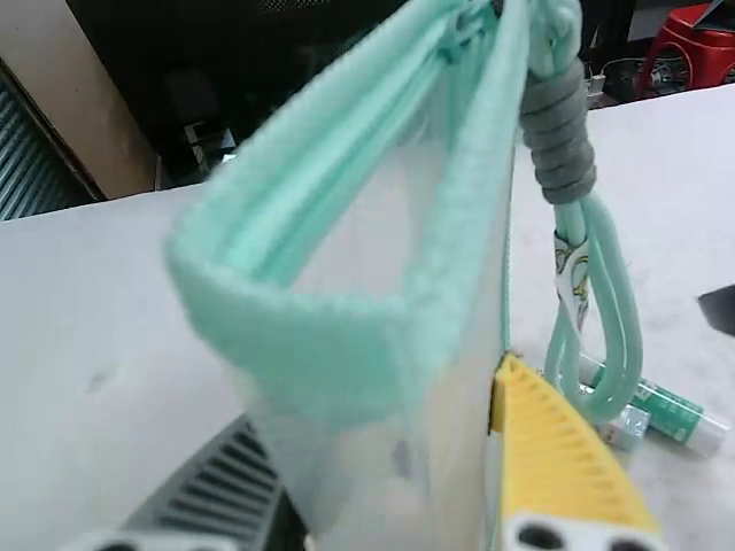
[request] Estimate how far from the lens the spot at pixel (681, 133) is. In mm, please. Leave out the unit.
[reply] 440
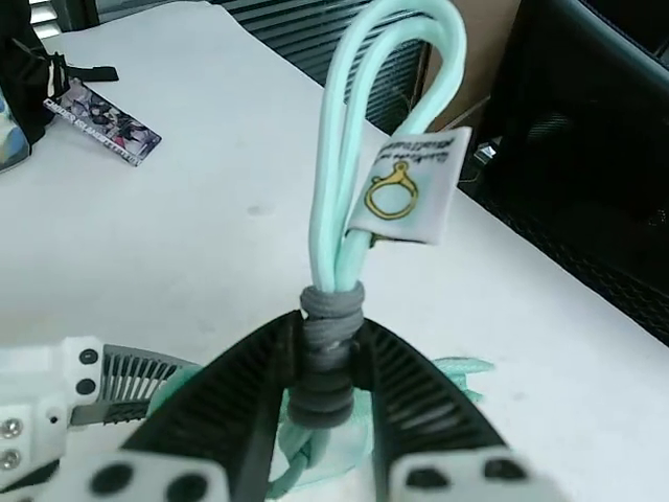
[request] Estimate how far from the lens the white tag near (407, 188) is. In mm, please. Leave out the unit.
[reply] 125
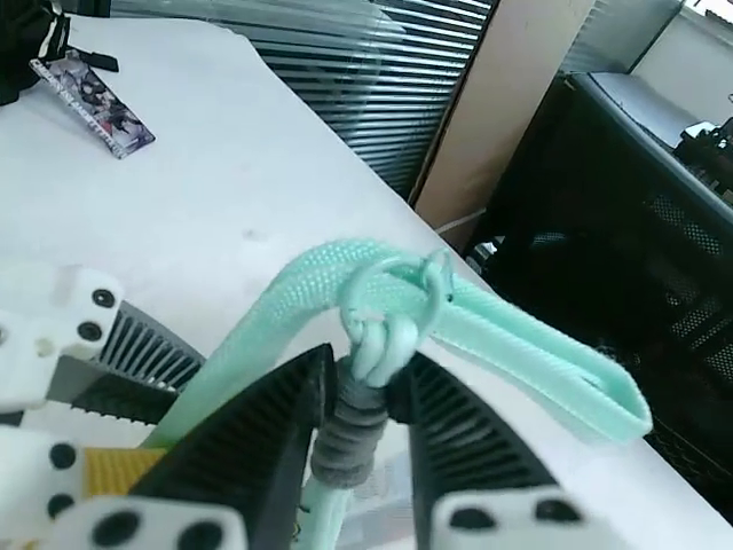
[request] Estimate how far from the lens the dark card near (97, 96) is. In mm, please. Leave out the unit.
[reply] 450
